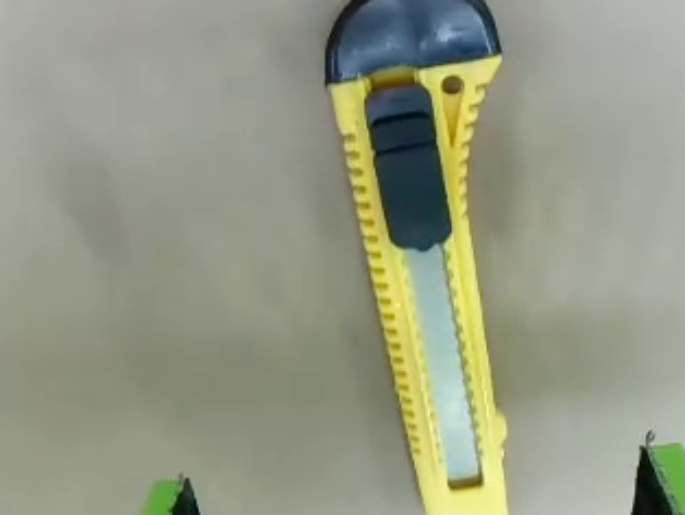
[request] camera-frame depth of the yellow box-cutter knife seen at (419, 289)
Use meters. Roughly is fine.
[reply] 0.18 m
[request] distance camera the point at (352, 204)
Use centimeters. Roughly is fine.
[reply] 19 cm
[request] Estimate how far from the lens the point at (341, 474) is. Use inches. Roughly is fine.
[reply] 9 in
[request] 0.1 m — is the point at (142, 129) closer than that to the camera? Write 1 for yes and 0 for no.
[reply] 0
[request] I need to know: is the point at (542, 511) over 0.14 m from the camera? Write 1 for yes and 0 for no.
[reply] 1
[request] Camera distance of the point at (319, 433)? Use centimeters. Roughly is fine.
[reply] 21 cm
